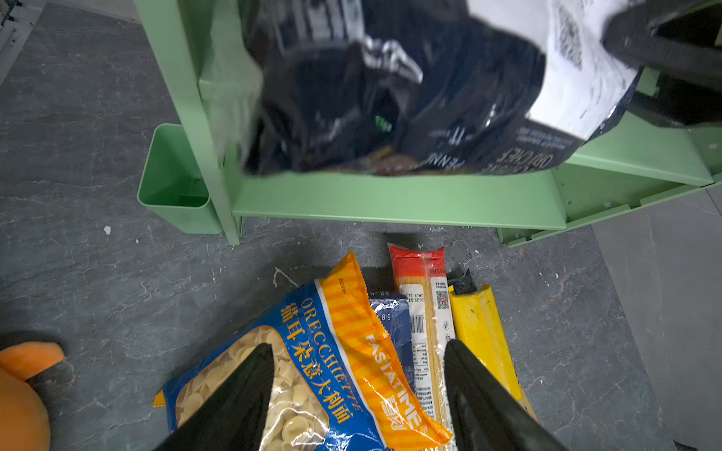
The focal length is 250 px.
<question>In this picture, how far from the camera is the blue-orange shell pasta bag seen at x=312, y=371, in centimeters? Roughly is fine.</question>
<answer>It's roughly 23 cm from the lens.</answer>
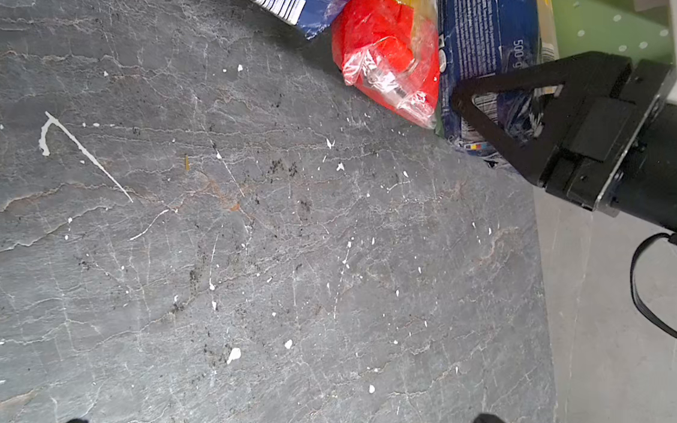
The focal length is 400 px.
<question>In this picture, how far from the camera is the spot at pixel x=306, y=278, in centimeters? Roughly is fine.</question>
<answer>It's roughly 35 cm from the lens.</answer>
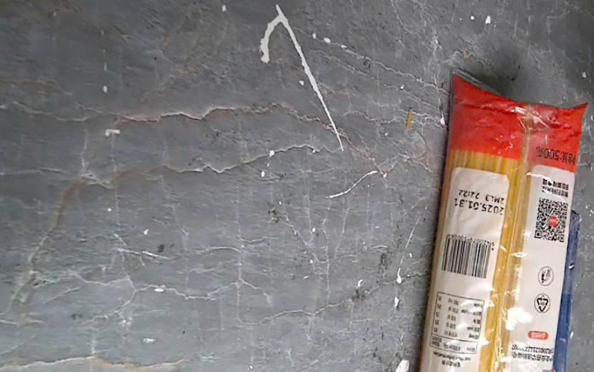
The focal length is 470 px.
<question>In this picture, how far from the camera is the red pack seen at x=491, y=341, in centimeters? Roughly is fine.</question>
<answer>It's roughly 25 cm from the lens.</answer>
